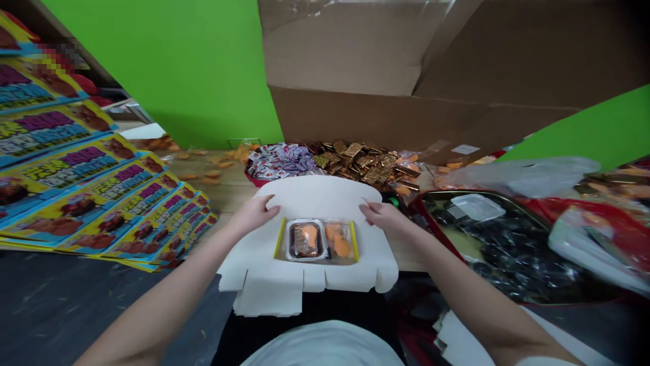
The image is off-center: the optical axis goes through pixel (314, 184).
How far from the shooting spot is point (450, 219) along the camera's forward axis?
512 millimetres

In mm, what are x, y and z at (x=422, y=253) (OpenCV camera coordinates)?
(183, 154, 271)

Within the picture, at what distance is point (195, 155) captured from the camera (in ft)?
2.449

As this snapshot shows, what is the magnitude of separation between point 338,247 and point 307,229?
0.314ft

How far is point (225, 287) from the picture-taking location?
366 millimetres

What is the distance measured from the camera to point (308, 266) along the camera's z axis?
1.279ft

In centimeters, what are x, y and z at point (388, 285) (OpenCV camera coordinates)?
(17.3, 31.2, 37.3)

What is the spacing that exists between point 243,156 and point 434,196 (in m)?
1.260

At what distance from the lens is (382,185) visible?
2.059 feet

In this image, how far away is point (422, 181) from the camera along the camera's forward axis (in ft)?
2.200

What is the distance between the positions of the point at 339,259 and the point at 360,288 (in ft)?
0.297

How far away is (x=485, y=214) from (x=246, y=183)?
865mm

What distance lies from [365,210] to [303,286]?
26.9cm

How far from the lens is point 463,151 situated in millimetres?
630

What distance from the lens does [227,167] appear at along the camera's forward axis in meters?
0.696

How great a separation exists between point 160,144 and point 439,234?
46.64 inches

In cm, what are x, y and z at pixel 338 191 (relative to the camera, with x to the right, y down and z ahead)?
(6.5, 2.5, 42.9)

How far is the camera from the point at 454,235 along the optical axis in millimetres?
495
